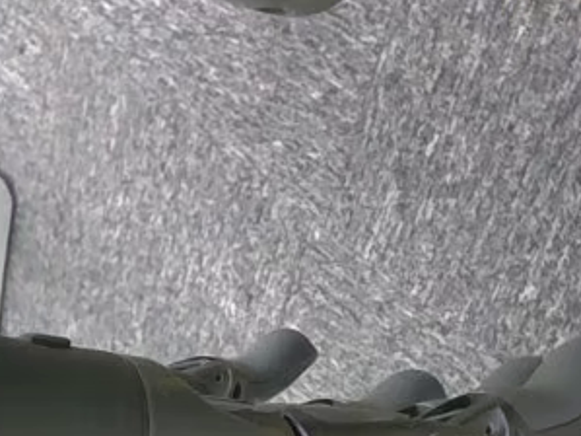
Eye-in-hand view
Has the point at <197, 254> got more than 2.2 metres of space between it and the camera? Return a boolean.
False
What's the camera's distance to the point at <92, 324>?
Looks like 1.186 metres.
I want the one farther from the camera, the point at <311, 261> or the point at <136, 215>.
The point at <136, 215>, it's more distant.
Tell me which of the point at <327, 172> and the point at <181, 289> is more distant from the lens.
The point at <181, 289>.
